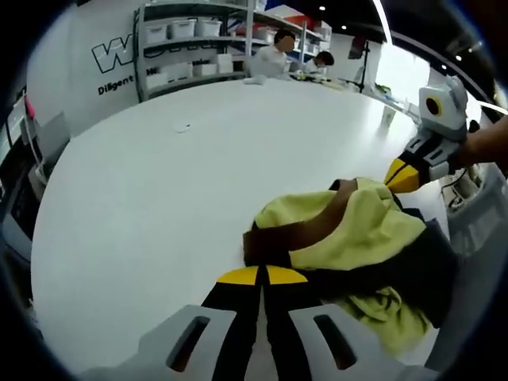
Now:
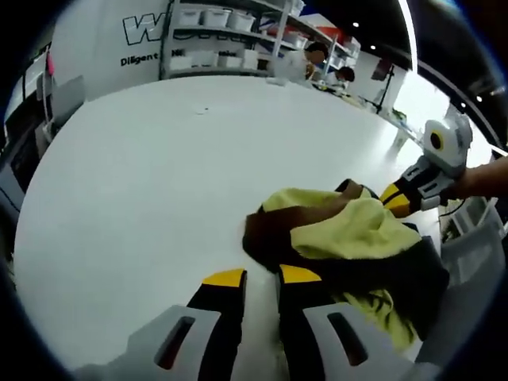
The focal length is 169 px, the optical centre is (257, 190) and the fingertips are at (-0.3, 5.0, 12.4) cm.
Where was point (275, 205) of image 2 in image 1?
[270, 221]
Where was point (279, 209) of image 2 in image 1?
[274, 226]
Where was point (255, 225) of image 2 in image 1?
[252, 245]
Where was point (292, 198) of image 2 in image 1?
[287, 207]
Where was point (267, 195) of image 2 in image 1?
[261, 207]
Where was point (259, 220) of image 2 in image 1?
[255, 238]
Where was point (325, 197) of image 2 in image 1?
[320, 200]
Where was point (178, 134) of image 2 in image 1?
[163, 158]
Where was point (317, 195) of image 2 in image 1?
[312, 199]
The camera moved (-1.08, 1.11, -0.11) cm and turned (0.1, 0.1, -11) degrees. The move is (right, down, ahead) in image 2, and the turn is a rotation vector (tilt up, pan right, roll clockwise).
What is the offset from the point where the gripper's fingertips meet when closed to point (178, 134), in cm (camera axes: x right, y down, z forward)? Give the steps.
Same point in image 1: (163, 158)
Lens distortion: too large to triangulate
Depth by eye ≈ 25.3 cm
Right of the camera ≈ -13.4 cm
Down from the camera ≈ -9.4 cm
From the fingertips = (right, down, depth) - fingertips = (-13.4, -9.4, 25.3) - (-0.3, 5.0, 12.4) = (-13.1, -14.4, 12.9) cm
Would the fingertips close on that exact spot? no
